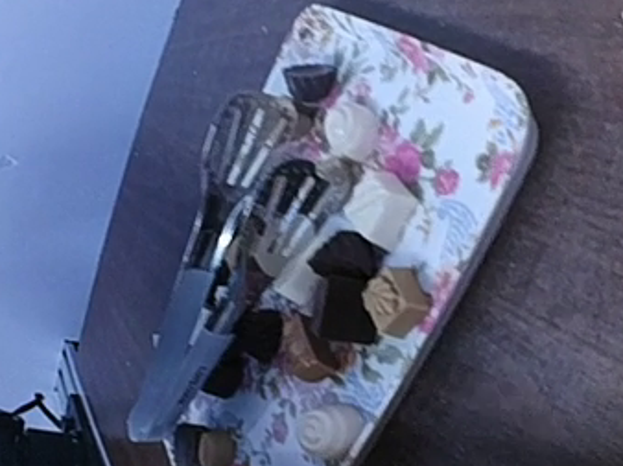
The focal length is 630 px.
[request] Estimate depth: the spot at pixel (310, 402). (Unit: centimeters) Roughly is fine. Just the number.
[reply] 30
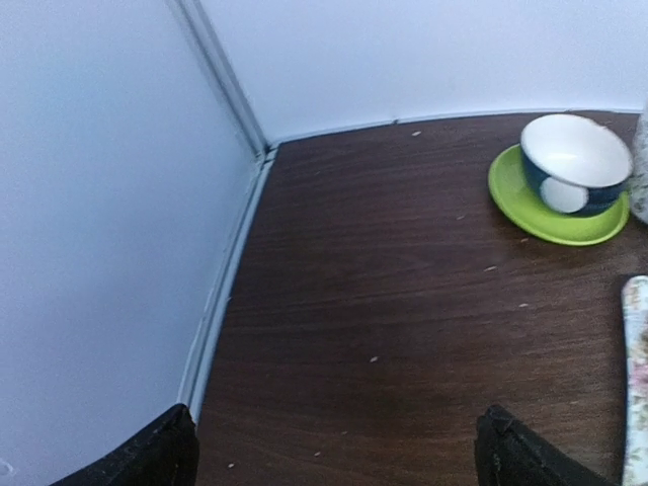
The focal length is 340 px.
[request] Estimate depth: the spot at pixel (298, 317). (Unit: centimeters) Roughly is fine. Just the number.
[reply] 30
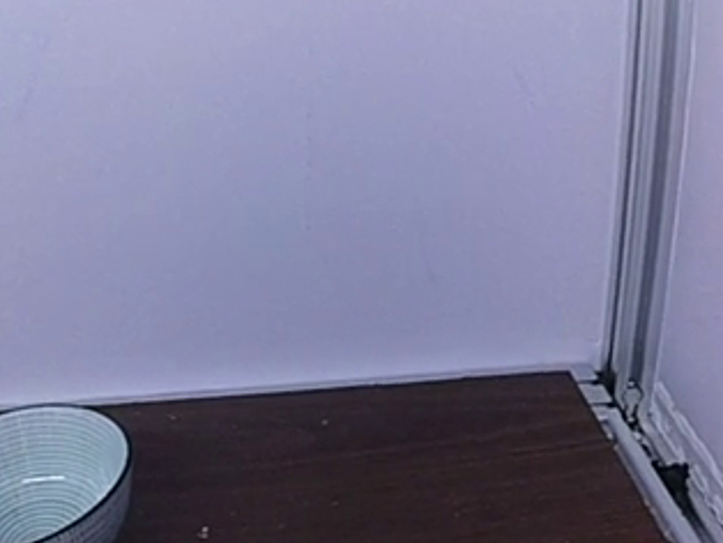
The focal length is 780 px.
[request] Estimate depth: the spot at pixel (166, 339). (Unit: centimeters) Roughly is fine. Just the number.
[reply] 50
